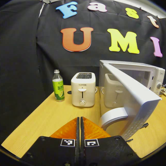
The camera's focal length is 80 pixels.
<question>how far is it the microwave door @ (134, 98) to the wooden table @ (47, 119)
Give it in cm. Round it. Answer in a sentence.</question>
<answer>The estimated distance from the wooden table @ (47, 119) to the microwave door @ (134, 98) is 33 cm.</answer>
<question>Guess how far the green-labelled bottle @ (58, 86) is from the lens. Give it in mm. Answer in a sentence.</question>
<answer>From where the picture was taken, the green-labelled bottle @ (58, 86) is about 397 mm away.</answer>
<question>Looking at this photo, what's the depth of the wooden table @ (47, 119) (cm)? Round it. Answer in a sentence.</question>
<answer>Looking through the camera, the wooden table @ (47, 119) is about 29 cm away.</answer>
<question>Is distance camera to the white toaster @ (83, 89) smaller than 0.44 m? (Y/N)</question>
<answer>Y</answer>
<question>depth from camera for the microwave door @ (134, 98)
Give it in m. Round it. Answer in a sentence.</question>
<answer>From the viewpoint of this photo, the microwave door @ (134, 98) is 0.09 m away.</answer>
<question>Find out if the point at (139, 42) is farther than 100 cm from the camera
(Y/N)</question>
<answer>N</answer>
